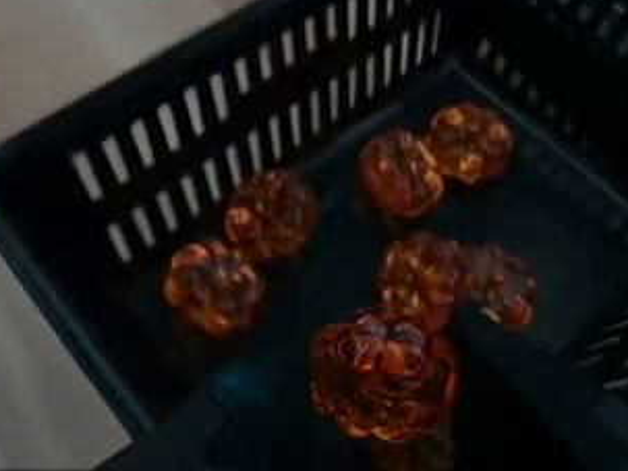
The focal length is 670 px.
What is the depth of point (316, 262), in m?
0.175
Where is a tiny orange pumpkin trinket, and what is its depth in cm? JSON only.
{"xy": [214, 285], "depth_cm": 15.8}
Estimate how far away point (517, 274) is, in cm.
16.9
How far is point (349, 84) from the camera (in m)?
0.184
